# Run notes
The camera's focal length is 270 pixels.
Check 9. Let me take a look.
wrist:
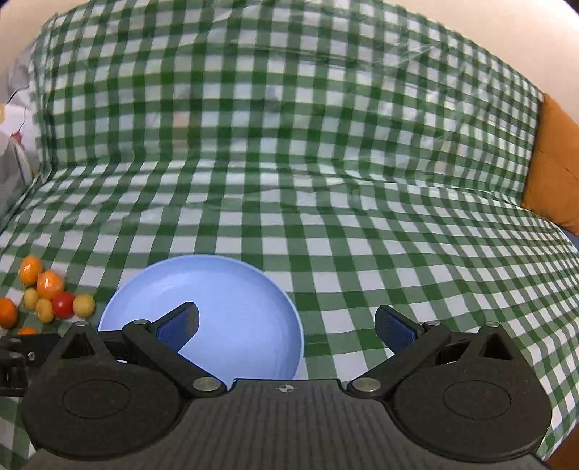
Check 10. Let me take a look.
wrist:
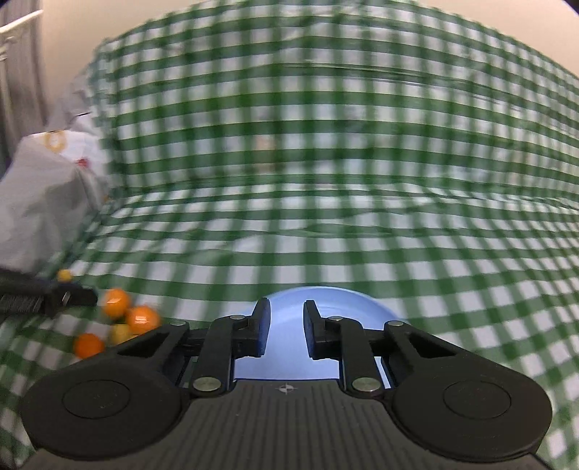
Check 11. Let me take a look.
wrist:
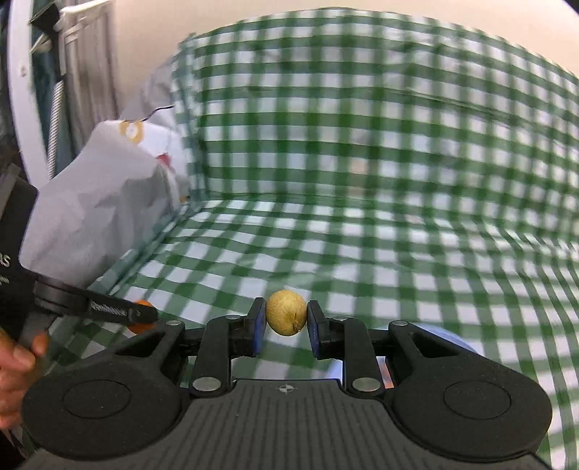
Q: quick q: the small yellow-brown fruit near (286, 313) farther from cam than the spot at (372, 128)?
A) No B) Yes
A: A
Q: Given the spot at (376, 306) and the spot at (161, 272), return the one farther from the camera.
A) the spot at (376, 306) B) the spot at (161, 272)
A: B
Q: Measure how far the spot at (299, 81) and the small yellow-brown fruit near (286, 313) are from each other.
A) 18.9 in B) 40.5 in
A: A
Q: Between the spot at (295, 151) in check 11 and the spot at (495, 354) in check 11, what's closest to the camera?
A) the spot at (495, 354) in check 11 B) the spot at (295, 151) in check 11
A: A
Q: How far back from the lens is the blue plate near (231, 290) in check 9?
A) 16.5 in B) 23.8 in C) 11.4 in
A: C
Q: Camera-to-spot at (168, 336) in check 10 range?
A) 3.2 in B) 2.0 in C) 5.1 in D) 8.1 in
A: A
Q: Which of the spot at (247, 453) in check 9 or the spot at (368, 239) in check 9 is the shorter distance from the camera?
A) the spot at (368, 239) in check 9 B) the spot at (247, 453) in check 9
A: B
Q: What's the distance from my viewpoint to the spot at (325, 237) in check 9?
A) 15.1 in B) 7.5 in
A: A
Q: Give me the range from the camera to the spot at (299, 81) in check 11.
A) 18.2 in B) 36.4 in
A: A
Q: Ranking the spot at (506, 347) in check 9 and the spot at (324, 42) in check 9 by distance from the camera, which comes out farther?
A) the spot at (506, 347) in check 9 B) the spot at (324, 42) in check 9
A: B
